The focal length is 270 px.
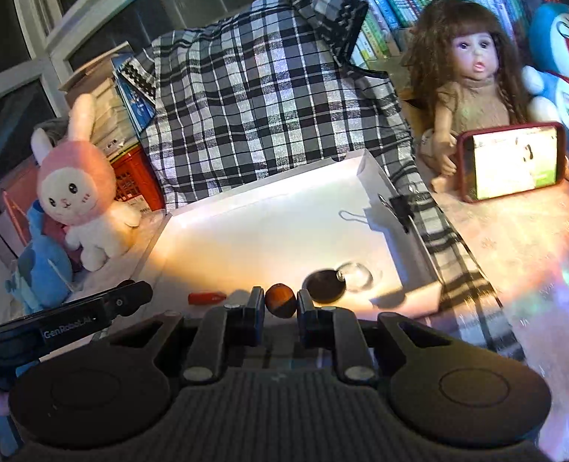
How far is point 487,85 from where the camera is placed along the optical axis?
23.5cm

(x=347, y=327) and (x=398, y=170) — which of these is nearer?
(x=347, y=327)

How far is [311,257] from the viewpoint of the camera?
0.271 m

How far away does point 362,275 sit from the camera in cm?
23.0

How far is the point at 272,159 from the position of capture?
0.381m

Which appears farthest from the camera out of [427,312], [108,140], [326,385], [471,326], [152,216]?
[152,216]

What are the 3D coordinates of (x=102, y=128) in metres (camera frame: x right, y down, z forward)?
(-0.324, -0.182, 0.392)

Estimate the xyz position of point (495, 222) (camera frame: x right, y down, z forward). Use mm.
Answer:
(212, -8, 221)

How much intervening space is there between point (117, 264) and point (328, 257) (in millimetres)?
357

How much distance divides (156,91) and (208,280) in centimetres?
31.8

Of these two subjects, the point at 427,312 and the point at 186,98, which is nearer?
the point at 427,312

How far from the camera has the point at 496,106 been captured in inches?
9.73

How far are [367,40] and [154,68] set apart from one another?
352mm

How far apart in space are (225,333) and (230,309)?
18 millimetres

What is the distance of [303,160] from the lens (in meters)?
0.373

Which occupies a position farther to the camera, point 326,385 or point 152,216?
point 152,216

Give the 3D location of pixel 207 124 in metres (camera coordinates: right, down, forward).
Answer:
(-0.112, -0.155, 0.372)

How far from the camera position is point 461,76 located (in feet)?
0.789

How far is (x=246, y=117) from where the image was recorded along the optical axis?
0.370m

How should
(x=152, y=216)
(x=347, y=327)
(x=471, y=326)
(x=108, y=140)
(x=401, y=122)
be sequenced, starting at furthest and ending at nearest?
1. (x=152, y=216)
2. (x=108, y=140)
3. (x=401, y=122)
4. (x=471, y=326)
5. (x=347, y=327)

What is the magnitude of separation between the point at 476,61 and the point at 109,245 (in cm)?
60.9

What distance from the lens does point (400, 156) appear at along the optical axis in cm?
33.6

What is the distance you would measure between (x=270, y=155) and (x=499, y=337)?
1.130ft
